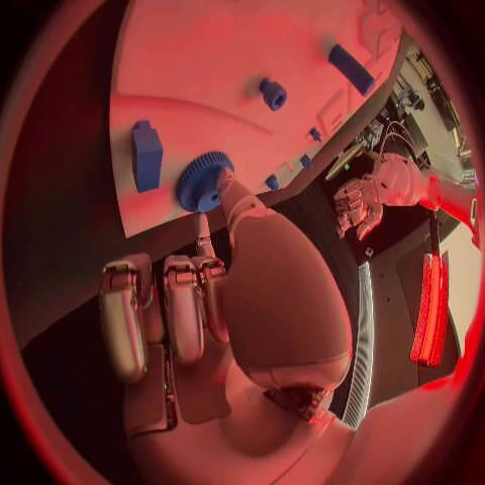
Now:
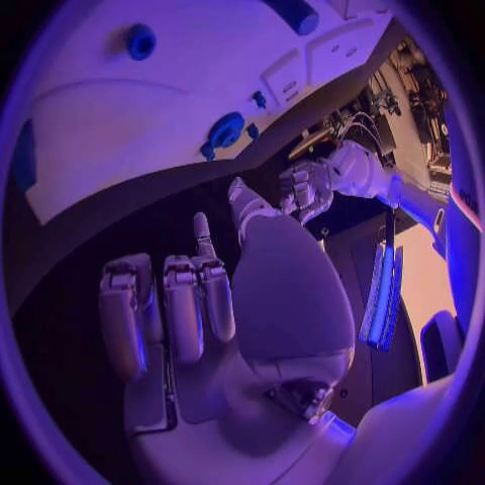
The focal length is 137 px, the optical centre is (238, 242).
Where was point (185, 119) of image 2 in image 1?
[263, 156]
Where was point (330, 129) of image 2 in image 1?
[363, 143]
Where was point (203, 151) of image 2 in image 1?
[268, 182]
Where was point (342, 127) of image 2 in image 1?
[374, 138]
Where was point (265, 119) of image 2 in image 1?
[315, 149]
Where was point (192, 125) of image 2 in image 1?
[266, 161]
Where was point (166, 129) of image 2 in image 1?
[248, 164]
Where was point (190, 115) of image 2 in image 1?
[267, 152]
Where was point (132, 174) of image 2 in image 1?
hidden
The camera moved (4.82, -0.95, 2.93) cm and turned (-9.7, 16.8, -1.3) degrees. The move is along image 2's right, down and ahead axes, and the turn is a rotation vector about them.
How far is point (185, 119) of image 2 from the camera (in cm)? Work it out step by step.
In image 1: (263, 156)
Lens distortion: too large to triangulate
Depth ≈ 12.4 cm
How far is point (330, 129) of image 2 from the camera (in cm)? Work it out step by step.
In image 1: (363, 143)
Lens distortion: too large to triangulate
Depth ≈ 113.9 cm
